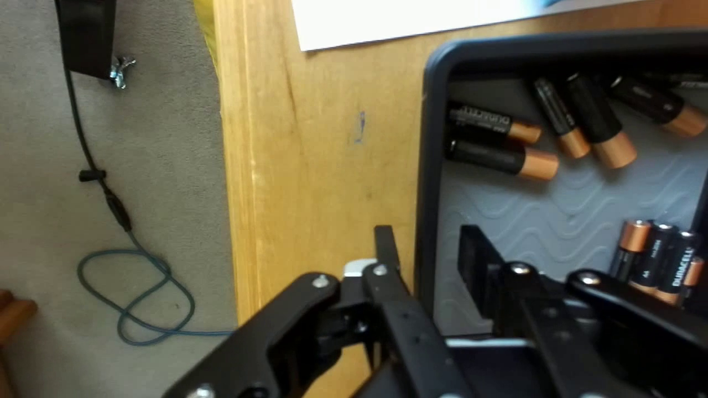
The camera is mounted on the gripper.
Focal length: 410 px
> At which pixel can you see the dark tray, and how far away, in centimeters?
(432, 166), 14.4 centimeters
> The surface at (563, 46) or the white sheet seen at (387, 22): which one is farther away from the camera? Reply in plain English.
The white sheet seen at (387, 22), I'd say.
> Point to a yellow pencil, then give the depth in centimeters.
I don't see the yellow pencil anywhere in the frame.
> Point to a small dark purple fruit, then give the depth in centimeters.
I can't see the small dark purple fruit here.
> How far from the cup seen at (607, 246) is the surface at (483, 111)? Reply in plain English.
I can't see the cup here.
